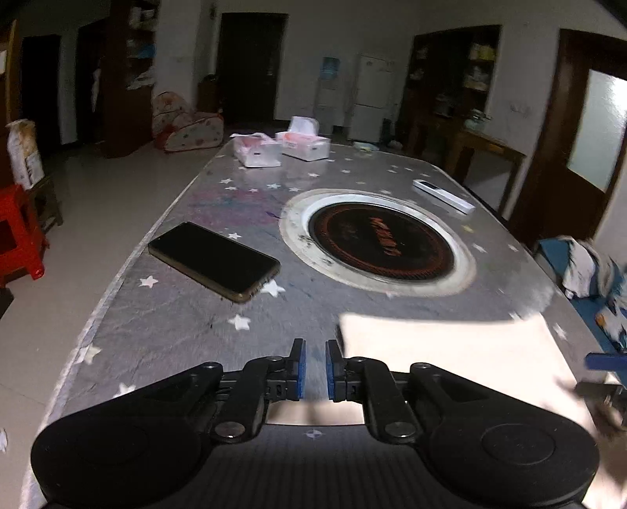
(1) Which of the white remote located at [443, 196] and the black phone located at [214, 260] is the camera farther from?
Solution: white remote
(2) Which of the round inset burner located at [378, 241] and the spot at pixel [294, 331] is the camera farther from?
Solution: round inset burner located at [378, 241]
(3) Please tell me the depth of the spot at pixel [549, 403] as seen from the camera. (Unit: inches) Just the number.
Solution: 8
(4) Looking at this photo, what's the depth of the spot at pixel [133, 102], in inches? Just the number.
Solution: 104
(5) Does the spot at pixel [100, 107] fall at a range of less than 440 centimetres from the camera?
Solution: yes
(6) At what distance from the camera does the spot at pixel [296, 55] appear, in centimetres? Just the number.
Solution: 362
